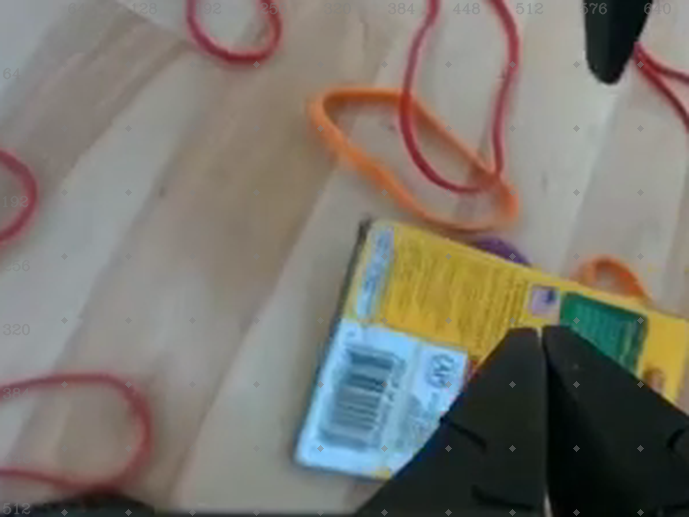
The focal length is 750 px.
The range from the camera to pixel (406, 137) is 25.0 centimetres.
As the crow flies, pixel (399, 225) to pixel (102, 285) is 8.3 centimetres.
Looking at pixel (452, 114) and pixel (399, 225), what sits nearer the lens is pixel (399, 225).
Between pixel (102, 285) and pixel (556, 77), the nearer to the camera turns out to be pixel (102, 285).
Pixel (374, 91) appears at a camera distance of 24.8 centimetres.
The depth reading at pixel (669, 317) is 24.3 centimetres.
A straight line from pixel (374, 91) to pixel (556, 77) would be 7.8 centimetres long.
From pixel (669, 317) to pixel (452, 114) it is 10.3 centimetres.
